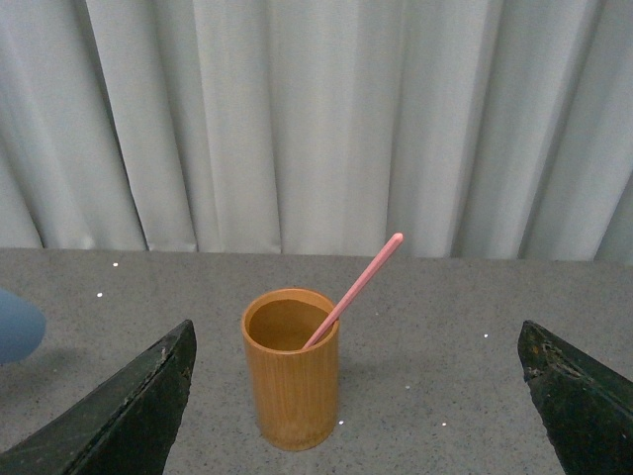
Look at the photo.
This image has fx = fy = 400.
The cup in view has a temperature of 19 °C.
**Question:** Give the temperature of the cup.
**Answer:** 19 °C

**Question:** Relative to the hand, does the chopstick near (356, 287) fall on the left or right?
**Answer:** right

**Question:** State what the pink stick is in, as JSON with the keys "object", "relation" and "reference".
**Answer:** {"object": "pink stick", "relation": "in", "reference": "cup"}

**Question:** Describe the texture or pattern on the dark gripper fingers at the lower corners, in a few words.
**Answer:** woven, carbon-fibre-like pattern

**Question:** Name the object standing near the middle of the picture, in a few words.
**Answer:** an orange-brown cup

